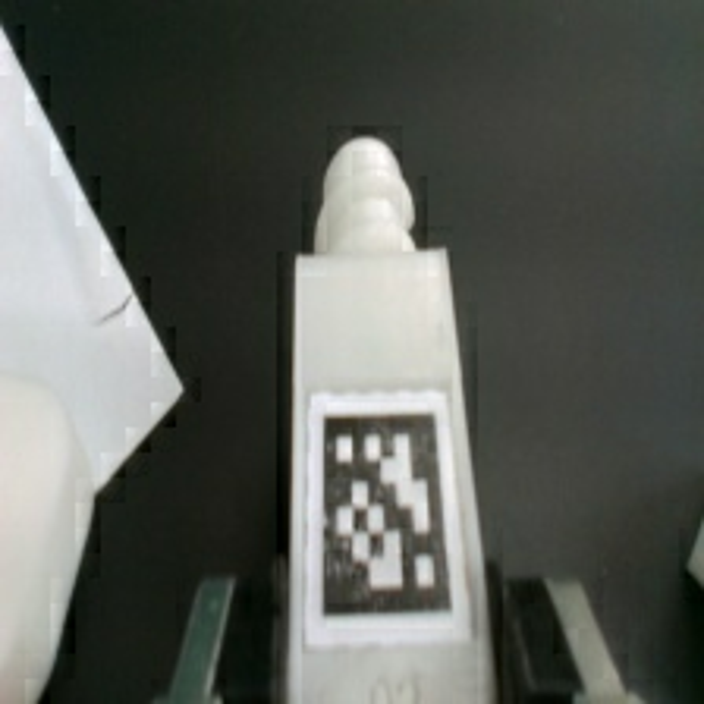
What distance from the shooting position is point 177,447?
0.12 m

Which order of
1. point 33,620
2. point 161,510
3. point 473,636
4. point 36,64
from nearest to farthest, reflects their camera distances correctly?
point 473,636, point 33,620, point 161,510, point 36,64

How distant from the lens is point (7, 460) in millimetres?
90

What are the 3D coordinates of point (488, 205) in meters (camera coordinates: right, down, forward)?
(0.039, -0.023, 0.147)

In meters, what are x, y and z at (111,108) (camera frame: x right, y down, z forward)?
(-0.076, -0.042, 0.155)

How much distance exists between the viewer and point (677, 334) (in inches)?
5.26

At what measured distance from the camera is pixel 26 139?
0.487ft

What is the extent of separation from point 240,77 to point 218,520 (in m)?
0.09

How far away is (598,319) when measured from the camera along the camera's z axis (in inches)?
5.30

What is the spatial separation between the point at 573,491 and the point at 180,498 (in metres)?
0.09

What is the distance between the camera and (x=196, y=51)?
0.17m

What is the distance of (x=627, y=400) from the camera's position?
126 mm

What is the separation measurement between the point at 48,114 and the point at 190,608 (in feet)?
0.34

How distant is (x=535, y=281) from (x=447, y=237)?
25 mm

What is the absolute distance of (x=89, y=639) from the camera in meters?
0.10

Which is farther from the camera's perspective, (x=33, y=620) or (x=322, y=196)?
(x=322, y=196)

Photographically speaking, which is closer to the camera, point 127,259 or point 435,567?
point 435,567

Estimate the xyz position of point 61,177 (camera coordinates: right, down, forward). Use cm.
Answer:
(-8.5, -2.7, 14.4)

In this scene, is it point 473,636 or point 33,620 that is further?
point 33,620

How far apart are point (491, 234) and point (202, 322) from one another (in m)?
0.08

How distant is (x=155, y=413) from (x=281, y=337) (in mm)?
32

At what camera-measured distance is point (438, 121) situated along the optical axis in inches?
6.25

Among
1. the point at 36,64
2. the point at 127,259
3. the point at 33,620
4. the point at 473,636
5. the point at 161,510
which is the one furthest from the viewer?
the point at 36,64
